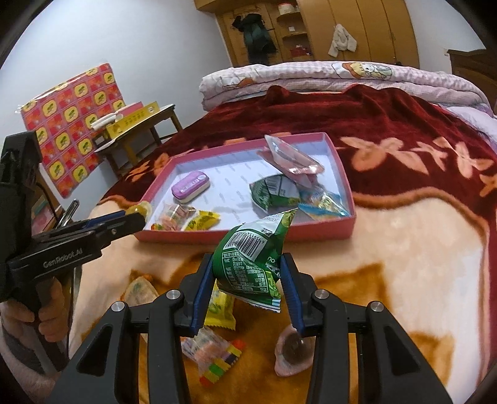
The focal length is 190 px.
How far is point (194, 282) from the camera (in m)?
0.085
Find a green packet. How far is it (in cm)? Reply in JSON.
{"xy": [245, 260], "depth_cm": 10.0}
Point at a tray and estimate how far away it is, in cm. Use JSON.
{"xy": [232, 166], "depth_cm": 31.4}
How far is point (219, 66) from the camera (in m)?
2.411
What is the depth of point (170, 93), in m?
1.661
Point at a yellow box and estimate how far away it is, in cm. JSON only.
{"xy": [137, 117], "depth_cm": 106.2}
